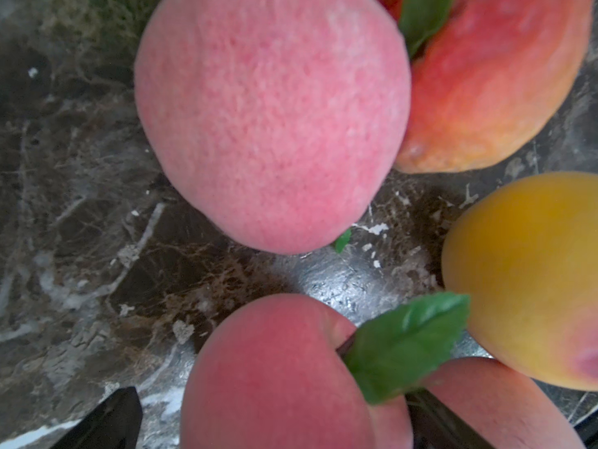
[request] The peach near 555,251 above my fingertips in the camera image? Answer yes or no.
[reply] yes
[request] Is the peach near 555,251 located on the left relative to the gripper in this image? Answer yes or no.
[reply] no
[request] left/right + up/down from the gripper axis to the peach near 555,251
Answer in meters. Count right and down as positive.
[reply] [0.098, -0.043]
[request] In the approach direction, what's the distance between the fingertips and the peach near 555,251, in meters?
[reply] 0.021
